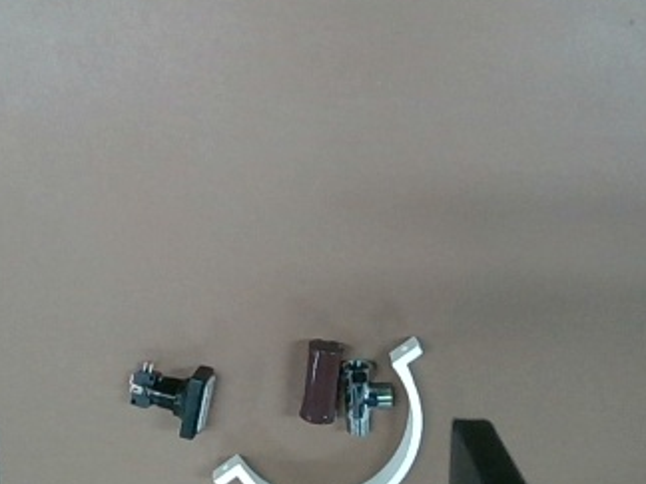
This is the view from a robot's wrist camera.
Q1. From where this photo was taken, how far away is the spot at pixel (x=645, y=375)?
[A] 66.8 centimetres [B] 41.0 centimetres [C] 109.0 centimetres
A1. A

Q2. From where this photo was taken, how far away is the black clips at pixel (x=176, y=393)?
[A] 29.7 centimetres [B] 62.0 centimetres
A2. B

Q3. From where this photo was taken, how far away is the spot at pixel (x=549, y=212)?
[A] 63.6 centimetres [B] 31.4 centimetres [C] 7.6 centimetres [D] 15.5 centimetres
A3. A

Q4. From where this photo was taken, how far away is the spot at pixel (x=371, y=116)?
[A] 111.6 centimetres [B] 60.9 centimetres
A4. B

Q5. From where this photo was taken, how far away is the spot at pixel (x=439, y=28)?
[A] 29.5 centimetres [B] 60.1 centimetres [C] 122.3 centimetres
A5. B

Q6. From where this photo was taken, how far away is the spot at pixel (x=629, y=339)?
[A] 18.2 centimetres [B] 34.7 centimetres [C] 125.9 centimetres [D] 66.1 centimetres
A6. D

